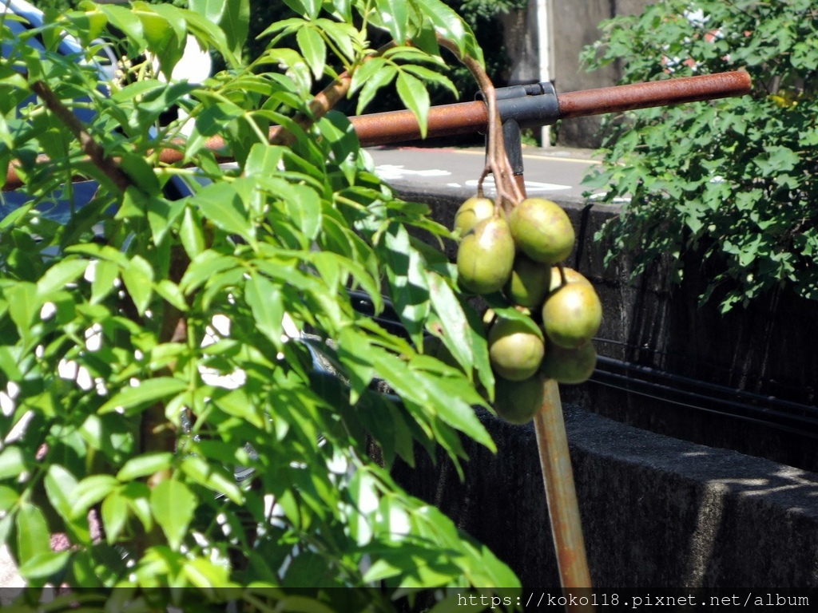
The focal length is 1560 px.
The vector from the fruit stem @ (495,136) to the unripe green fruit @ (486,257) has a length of 0.12m.
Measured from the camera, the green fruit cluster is 1.39m away.
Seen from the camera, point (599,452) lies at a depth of 2.46m.
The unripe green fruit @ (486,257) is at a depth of 1.33m.
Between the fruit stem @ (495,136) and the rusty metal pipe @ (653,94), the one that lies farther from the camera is the rusty metal pipe.
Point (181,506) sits 1.10m from the camera.
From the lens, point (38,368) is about 1.23m away.
